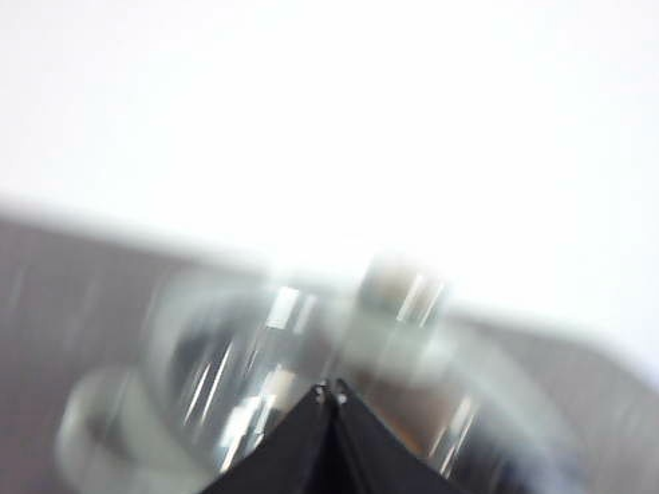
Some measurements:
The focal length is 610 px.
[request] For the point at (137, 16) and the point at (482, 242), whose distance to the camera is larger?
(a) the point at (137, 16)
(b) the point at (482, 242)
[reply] (b)
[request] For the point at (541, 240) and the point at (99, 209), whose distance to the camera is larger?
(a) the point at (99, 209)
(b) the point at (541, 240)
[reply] (b)
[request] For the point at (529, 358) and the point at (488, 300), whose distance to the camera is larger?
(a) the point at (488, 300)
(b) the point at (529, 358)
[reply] (a)
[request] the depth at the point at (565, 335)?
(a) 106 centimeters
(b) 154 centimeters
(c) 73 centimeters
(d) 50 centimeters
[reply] (a)
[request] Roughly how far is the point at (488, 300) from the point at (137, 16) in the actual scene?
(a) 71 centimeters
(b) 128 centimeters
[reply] (a)
